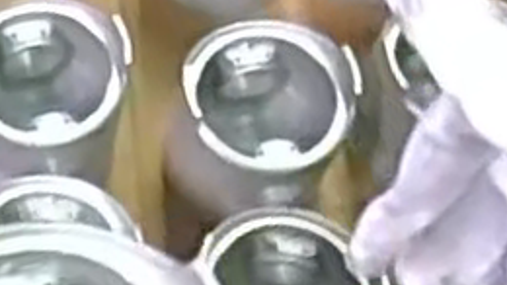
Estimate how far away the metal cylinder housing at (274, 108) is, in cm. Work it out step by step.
Opposite edges: (262, 19), (262, 206)
Actual size ≈ 9.7 cm
Size in the image = 206 - 19 = 187 px
Focal length ≈ 1370 px
Distance = focal length * actual size / size in the image = 1370 * 9.7 / 187 = 71.1 cm
